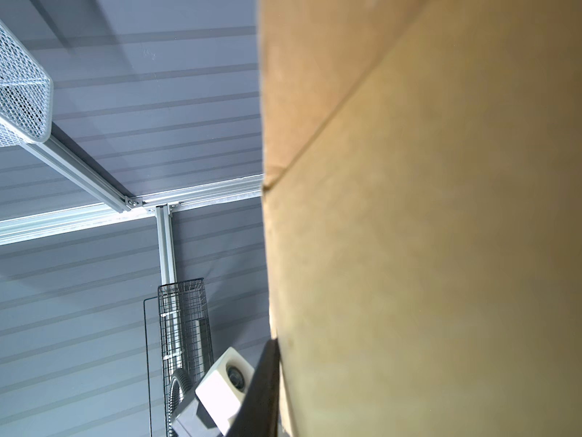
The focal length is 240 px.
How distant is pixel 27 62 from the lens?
26.8cm

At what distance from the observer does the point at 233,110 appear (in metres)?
0.466

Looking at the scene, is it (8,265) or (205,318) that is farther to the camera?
(8,265)

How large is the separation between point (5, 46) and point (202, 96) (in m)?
0.225

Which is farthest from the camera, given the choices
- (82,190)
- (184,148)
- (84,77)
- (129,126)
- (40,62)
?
(82,190)

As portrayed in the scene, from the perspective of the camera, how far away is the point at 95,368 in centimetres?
56.8

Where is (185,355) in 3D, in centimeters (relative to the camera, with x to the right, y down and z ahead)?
(-25.3, 30.6, 59.4)

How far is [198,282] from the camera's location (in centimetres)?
53.2

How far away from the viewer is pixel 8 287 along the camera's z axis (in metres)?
0.586

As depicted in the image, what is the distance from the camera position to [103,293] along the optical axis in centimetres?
61.3

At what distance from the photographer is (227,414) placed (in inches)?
5.92

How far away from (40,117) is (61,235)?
1.659 ft

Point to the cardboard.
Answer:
[463,246]

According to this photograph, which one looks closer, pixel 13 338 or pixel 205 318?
pixel 205 318

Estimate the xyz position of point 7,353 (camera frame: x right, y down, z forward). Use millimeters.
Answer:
(-636, 285, 552)

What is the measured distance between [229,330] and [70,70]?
56.9cm

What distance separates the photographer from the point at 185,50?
338mm

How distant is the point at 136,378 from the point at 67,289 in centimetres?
26.8
